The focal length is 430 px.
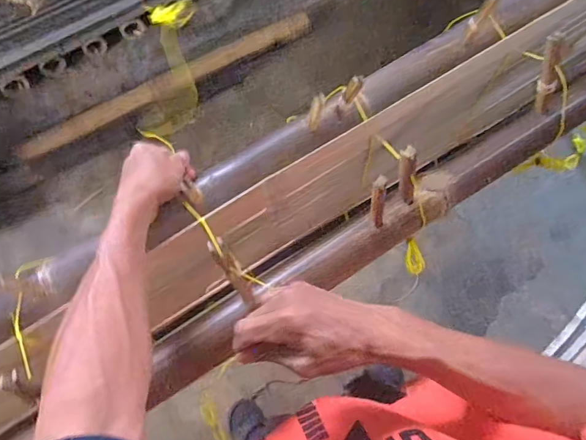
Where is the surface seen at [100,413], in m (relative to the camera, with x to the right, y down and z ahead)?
(-0.116, 0.116, 0.250)

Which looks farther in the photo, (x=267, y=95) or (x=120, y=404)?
(x=267, y=95)

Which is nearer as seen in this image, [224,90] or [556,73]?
[556,73]

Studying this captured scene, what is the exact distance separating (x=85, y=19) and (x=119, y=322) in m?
1.20

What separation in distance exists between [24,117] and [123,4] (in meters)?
0.47

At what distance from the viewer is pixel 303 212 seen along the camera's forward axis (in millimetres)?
523

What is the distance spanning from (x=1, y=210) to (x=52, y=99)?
40.7 cm

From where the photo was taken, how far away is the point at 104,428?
24.7 centimetres

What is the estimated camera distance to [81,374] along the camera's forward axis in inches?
10.30

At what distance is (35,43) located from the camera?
1173 millimetres

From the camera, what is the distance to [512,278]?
1.28 meters

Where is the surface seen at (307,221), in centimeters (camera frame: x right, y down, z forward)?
(1.7, 0.3, 52.8)

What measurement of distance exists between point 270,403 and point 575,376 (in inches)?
37.73

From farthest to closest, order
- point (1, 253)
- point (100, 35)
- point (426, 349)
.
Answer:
point (1, 253)
point (100, 35)
point (426, 349)

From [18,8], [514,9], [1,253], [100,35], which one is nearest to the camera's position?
[514,9]

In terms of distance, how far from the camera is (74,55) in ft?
4.12

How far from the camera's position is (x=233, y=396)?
3.745 feet

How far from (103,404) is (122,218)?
0.495ft

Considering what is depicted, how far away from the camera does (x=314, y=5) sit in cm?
141.2

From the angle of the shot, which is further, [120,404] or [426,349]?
[426,349]

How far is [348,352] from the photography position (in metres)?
0.32

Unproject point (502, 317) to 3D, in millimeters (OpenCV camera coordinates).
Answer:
(623, 294, 1285)

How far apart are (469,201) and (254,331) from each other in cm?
115.2
